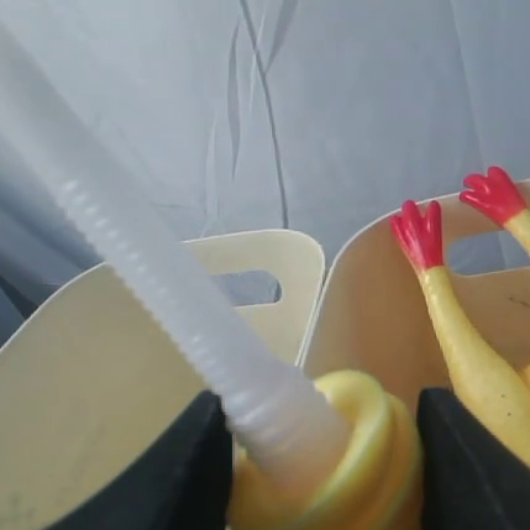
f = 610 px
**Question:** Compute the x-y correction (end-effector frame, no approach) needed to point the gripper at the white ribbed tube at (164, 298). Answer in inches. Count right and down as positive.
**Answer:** (-1.0, -1.3)

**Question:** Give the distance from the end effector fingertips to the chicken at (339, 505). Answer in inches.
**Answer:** 1.0

